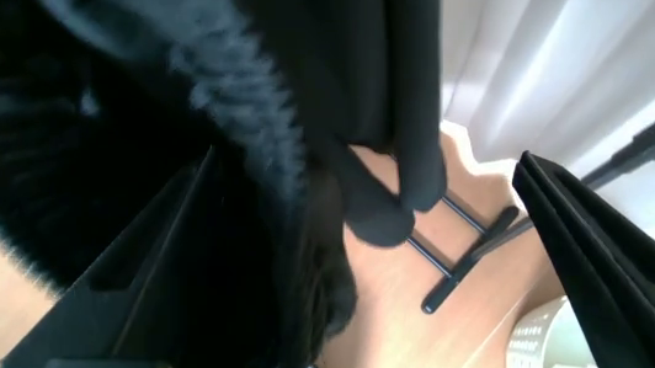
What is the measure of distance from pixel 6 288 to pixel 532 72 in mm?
1572

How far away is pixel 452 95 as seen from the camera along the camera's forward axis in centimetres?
108.2

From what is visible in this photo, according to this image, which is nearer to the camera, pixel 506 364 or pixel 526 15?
pixel 526 15

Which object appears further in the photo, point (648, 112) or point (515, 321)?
point (515, 321)

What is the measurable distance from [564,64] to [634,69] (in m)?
0.12

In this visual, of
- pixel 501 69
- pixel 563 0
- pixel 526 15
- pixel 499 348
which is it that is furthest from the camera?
pixel 499 348

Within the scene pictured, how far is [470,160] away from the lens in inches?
49.21

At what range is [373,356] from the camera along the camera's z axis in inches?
43.62

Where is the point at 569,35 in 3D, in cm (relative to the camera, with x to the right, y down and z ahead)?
(41.6, -25.6, 66.8)

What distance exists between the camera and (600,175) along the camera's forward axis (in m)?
0.47

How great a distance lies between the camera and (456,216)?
1200 mm

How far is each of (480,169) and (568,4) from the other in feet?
2.23

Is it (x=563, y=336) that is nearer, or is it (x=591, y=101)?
(x=591, y=101)

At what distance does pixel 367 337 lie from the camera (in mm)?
1124

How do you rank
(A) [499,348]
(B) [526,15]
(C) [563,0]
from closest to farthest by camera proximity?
(C) [563,0] → (B) [526,15] → (A) [499,348]

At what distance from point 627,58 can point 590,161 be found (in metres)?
0.26

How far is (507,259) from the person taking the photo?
1147mm

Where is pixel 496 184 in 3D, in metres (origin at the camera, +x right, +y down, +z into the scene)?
(0.524, -0.001, 1.219)

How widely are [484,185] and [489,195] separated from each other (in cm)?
3.4

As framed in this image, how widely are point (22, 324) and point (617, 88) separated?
162.3 cm

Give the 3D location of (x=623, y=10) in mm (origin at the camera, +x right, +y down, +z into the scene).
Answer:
(461, -270, 600)

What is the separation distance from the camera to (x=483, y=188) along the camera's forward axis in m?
1.22

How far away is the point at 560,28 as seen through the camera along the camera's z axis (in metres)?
0.66
